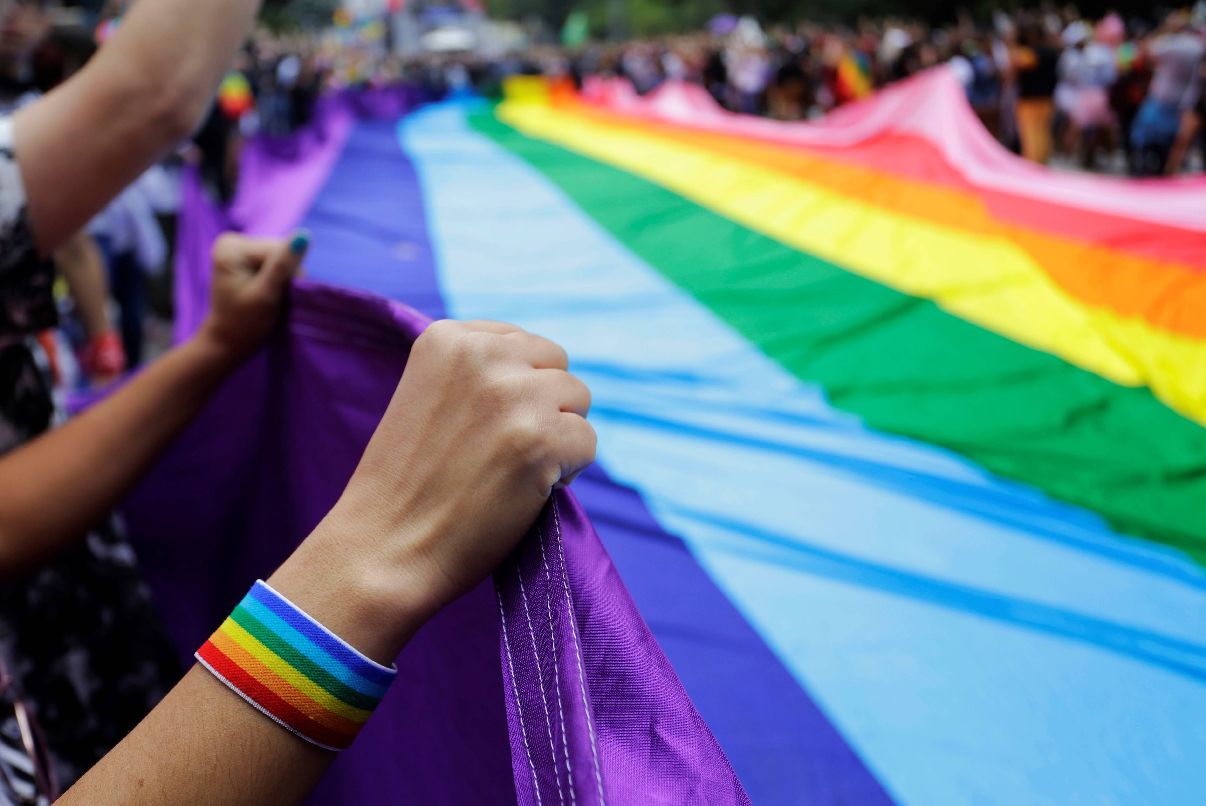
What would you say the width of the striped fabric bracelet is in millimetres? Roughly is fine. ~39 millimeters.
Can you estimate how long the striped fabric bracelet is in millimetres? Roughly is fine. ~65 millimeters.
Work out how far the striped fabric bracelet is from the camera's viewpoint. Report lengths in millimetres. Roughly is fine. ~356 millimeters.
